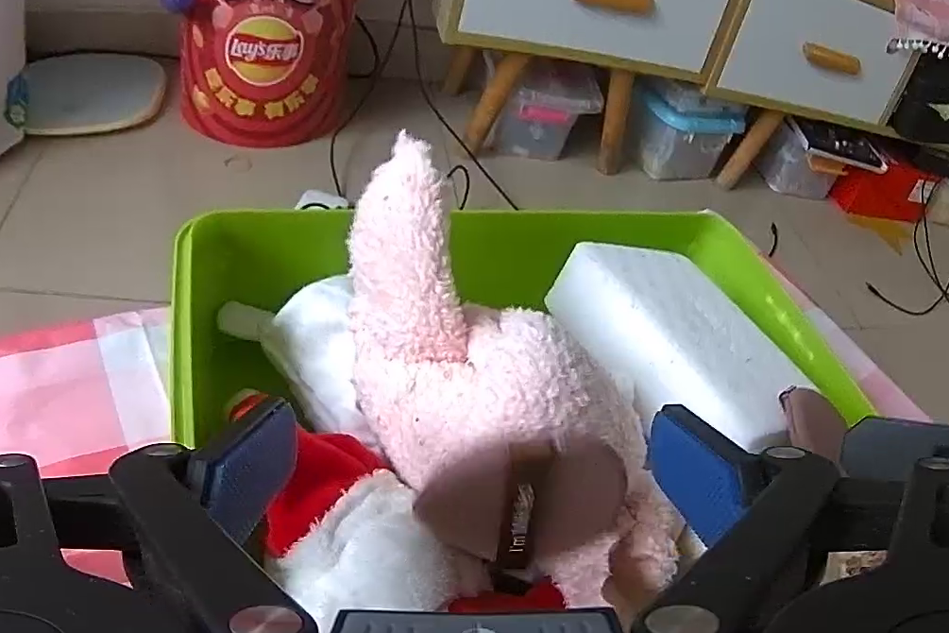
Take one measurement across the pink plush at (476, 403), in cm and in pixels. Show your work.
Real span ≈ 6.2 cm
Endpoints: (394, 468), (566, 333)
Span in the image = sqrt((566 - 394)^2 + (468 - 333)^2) = 219 px
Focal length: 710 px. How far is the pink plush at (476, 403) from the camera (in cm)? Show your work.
Depth = focal length * real span / span in the image = 710 * 6.2 / 219 = 20.1 cm
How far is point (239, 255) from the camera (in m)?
0.259
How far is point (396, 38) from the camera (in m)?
1.081
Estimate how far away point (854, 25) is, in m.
0.944
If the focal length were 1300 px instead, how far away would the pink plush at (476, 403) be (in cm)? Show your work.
Depth = focal length * real span / span in the image = 1300 * 6.2 / 219 = 36.8 cm
